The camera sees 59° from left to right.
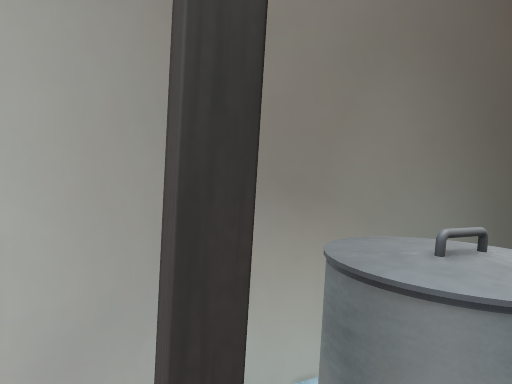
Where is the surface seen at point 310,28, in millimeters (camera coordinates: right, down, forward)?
(165, -496, 1367)

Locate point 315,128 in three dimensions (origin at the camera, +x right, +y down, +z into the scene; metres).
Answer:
(0.187, -0.199, 1.414)

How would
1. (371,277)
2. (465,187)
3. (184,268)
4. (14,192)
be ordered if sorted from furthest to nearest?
(465,187), (14,192), (371,277), (184,268)

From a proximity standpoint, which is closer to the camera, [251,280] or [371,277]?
[371,277]

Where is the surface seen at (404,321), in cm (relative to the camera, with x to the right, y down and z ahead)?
(19.5, 17.0, 59.2)

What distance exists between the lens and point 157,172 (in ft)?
3.77

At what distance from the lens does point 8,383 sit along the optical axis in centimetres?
100.6

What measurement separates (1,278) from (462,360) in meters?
0.91

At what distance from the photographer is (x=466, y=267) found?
0.66 m

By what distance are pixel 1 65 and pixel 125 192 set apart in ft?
1.24

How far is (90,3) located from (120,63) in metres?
0.14

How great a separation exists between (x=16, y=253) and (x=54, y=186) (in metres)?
0.17

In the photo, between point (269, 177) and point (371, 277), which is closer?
point (371, 277)

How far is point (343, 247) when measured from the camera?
2.583 feet

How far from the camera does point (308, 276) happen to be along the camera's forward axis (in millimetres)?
1456

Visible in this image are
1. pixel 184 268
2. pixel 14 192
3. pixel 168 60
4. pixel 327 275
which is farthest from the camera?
pixel 168 60

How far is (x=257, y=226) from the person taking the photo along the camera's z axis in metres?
1.33

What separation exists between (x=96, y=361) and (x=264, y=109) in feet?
2.63

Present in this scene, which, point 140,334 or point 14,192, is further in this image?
point 140,334

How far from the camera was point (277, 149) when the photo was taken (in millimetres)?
1343

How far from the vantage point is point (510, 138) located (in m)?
2.03

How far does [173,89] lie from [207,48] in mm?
53

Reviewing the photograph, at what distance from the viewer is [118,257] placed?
1114mm
